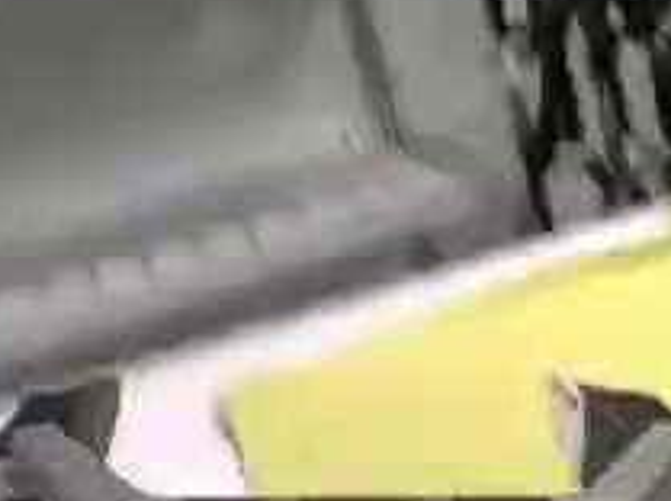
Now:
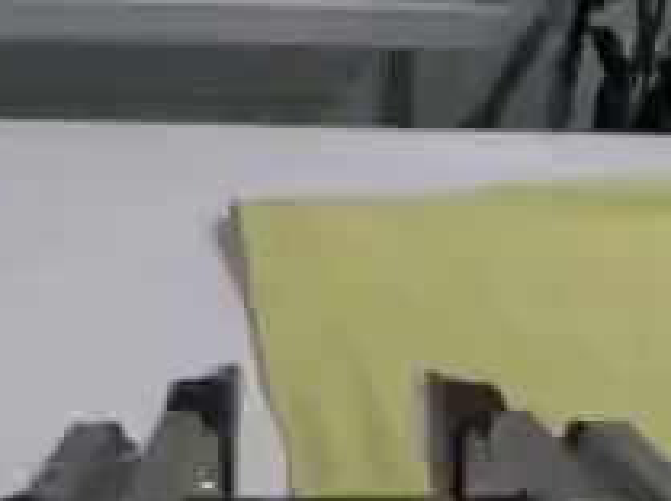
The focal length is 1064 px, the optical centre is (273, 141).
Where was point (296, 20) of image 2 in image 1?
[301, 244]
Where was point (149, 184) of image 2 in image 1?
[160, 409]
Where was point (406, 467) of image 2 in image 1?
out of view
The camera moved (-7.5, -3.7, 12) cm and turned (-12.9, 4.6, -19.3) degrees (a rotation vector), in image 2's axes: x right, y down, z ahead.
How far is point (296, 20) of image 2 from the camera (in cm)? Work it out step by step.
In image 1: (301, 244)
Lens distortion: small
Corrected for the turn = (301, 244) rotated by (12.9, -4.6, 19.3) degrees = (221, -3)
Disparity in x = 221 − 296 = -75 px
Pixels from centre = 221 − 273 = -52 px
Depth = (focal length × move right − pixels from centre × move ahead) ÷ disparity = (1064 × (-7.5) − (-52) × 12) ÷ (-75) = (-7980 − (-624)) ÷ (-75) = -7356 ÷ (-75) = 98.1 cm
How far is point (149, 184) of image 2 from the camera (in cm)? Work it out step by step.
In image 1: (160, 409)
Lens distortion: small
Corrected for the turn = (160, 409) rotated by (12.9, -4.6, 19.3) degrees = (36, 105)
Disparity in x = 36 − 149 = -113 px
Pixels from centre = 36 − 273 = -237 px
Depth = (focal length × move right − pixels from centre × move ahead) ÷ disparity = (1064 × (-7.5) − (-237) × 12) ÷ (-113) = (-7980 − (-2844)) ÷ (-113) = -5136 ÷ (-113) = 45.5 cm
